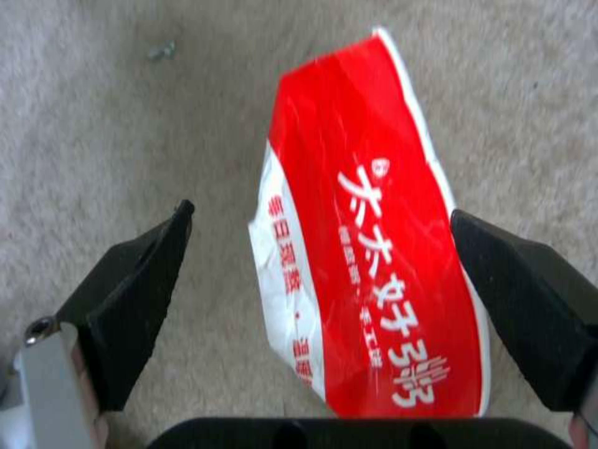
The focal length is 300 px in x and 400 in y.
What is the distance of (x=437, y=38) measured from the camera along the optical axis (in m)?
0.166

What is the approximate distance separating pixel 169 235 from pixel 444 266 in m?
0.118

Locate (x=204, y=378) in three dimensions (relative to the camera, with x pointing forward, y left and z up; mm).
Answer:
(206, 64, -75)

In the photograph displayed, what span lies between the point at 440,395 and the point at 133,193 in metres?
0.219

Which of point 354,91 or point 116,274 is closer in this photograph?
point 116,274

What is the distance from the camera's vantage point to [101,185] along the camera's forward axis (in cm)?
23.0

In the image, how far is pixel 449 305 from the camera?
0.138 meters

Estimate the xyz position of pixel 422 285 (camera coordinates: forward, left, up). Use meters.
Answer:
(0.139, -0.056, -0.019)

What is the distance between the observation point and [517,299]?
0.282 feet

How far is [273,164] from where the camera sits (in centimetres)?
14.1

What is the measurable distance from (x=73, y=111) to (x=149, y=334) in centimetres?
22.4

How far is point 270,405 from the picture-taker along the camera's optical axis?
0.635ft

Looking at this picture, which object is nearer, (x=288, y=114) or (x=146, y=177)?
(x=288, y=114)

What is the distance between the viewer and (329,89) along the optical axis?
154mm

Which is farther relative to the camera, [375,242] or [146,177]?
[146,177]

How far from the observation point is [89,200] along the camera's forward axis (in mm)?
232

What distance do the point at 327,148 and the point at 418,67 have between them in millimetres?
72
